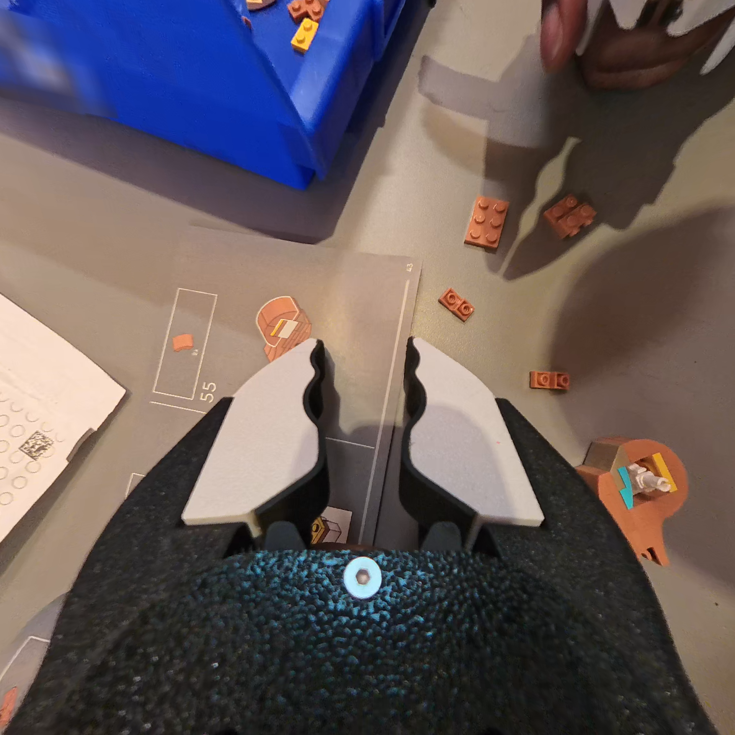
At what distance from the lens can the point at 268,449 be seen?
7.5 centimetres

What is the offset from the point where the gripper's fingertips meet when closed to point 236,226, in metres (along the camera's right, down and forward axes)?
(-0.069, -0.064, 0.021)

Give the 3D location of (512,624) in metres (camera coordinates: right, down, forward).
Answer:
(0.021, 0.037, 0.044)

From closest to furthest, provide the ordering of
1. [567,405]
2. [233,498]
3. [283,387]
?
[233,498]
[283,387]
[567,405]

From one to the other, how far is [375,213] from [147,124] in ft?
0.400

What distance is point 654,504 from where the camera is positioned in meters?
0.125

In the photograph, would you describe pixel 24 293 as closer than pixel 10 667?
No

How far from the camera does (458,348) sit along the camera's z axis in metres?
0.152

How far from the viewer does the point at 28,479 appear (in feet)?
0.488

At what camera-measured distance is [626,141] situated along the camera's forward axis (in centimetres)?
15.5

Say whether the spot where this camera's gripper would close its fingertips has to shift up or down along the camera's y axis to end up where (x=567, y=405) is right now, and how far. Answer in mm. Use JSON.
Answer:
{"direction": "down", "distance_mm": 29}

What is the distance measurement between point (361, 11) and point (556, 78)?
0.112 m

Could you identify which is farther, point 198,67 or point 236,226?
point 236,226

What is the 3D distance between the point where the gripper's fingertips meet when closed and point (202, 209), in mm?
117

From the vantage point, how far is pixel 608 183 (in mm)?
154

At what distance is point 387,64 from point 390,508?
23.2 centimetres

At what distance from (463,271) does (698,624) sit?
7.44 inches

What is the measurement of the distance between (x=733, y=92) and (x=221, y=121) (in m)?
0.247

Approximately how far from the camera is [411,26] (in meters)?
0.168

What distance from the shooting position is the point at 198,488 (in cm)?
6.6

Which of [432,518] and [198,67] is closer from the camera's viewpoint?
[432,518]

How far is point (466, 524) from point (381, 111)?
198 millimetres

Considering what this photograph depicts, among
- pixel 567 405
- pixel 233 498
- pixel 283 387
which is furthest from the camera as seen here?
pixel 567 405

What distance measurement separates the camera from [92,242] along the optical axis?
16.7 cm

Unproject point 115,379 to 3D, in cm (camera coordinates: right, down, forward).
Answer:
(-13.0, 0.6, 16.0)

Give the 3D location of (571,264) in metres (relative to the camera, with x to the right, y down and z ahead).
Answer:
(0.101, -0.051, 0.152)

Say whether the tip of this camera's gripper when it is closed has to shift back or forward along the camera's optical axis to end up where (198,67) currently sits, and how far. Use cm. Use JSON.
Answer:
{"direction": "back", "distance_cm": 4.3}
